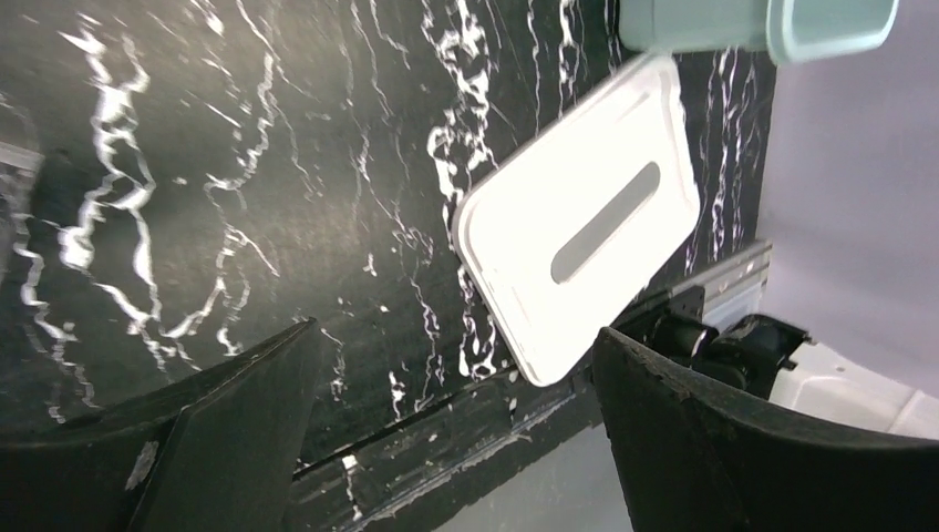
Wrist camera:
Q1. Horizontal direction for moving the white lid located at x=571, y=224 to the teal bin located at x=719, y=30? (left/right)
A1. Right.

Q2. To get to the teal bin located at x=719, y=30, does the white lid need to travel up or down in the frame?
A2. Up.

